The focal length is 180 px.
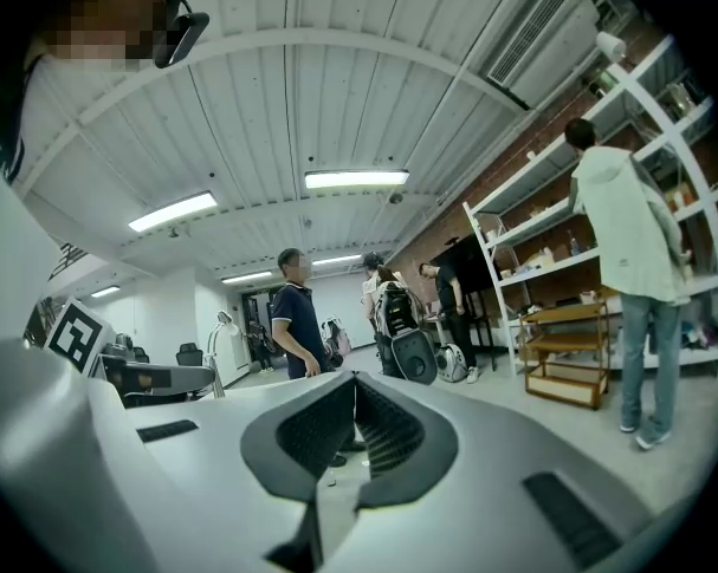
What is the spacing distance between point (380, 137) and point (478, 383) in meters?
2.921

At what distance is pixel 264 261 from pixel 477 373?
448.0 cm

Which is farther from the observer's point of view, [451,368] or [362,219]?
[362,219]

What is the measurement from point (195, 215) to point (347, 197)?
222.0 cm

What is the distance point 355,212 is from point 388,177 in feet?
4.121

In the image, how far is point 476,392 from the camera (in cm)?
145.6

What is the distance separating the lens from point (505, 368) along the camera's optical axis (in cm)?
167.8

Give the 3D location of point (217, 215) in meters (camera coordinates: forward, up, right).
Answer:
(2.017, 1.001, -1.998)

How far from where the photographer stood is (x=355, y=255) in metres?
4.199

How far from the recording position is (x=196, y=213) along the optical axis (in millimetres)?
1828

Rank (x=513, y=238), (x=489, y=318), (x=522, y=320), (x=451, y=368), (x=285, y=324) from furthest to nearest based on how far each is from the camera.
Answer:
(x=489, y=318), (x=451, y=368), (x=513, y=238), (x=522, y=320), (x=285, y=324)

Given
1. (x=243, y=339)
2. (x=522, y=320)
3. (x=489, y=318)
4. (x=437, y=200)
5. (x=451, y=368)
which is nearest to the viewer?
(x=522, y=320)

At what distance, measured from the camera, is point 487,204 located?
60.91 inches

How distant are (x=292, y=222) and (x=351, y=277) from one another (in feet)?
9.855

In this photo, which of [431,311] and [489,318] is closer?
[489,318]

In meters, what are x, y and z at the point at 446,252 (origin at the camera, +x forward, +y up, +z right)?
(2.501, 0.514, 1.314)

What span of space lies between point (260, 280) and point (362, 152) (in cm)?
417.6

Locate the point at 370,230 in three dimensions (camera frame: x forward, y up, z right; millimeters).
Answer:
(3482, 1117, 239)

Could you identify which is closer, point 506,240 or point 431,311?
point 506,240

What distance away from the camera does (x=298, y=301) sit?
3.418 ft

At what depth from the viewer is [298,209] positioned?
232.4 centimetres

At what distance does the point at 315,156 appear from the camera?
1710 millimetres

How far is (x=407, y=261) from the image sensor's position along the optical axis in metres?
4.202
